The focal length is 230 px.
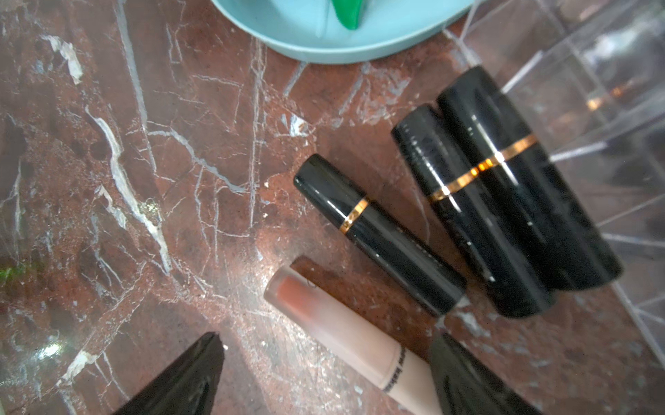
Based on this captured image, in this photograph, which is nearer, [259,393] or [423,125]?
[423,125]

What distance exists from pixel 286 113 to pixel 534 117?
0.108 m

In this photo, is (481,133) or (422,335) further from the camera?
(422,335)

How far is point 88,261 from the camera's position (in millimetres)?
168

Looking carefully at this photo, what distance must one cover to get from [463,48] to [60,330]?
0.312 meters

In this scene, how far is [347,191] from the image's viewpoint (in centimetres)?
9.9

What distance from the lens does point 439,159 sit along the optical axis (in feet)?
0.285

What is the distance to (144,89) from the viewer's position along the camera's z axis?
14.9 cm

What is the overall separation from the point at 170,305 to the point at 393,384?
13.6 centimetres

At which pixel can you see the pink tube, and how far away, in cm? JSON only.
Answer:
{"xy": [341, 331], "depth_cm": 9.9}

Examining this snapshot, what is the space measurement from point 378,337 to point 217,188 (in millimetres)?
111

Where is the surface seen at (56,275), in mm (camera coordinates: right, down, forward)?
(-205, 47, 178)

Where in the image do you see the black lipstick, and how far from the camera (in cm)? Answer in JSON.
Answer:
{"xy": [378, 234], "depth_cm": 9.3}

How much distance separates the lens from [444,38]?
0.331 ft

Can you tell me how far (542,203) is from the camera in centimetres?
7.8

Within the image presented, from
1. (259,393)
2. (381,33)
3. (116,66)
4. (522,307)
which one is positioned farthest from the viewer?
(116,66)

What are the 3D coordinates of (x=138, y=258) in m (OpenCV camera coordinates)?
(-0.122, 0.030, 0.154)

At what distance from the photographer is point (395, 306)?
0.109 meters

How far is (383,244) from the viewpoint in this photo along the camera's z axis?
93 millimetres
